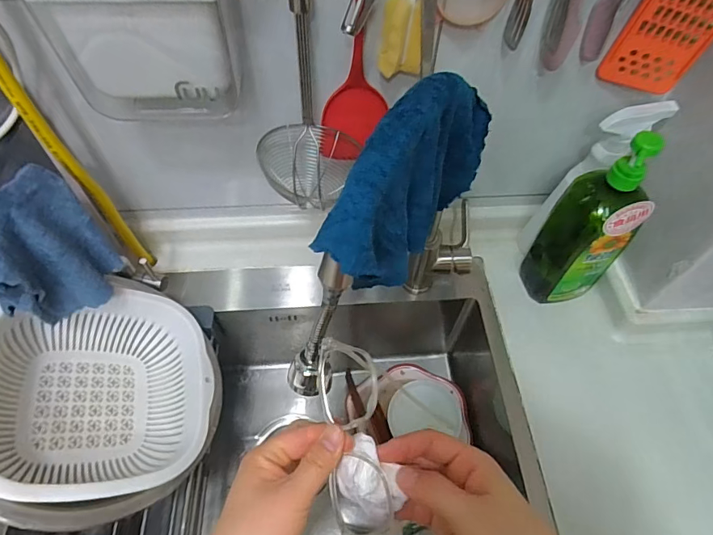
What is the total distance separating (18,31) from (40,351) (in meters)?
0.359

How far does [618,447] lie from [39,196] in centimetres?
70.8

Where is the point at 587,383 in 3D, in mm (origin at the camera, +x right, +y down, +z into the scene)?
(308, 155, 602)

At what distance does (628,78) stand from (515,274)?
303mm

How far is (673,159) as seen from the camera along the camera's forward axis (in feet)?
1.800

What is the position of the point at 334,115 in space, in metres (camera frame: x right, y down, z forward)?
(-0.026, -0.179, 0.534)

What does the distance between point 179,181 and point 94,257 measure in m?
0.185

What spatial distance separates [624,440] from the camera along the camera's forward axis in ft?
1.819

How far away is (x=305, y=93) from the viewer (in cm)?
49.1

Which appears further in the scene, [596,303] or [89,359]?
[596,303]

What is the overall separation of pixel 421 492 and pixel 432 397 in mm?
446

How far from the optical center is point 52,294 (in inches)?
20.34

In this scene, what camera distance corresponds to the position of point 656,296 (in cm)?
59.4

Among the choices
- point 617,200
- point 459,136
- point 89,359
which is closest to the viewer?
point 459,136

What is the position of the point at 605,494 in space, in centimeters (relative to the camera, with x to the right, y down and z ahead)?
(29.4, 26.9, 53.3)

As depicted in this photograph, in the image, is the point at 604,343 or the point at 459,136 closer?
the point at 459,136

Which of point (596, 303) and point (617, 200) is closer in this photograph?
point (617, 200)

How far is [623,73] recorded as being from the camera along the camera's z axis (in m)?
0.522

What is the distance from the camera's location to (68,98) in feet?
1.673

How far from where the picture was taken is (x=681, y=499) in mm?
517

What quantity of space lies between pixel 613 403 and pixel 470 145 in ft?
1.301

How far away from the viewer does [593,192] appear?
0.557 metres

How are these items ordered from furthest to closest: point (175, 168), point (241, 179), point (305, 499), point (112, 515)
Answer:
point (241, 179) → point (175, 168) → point (112, 515) → point (305, 499)
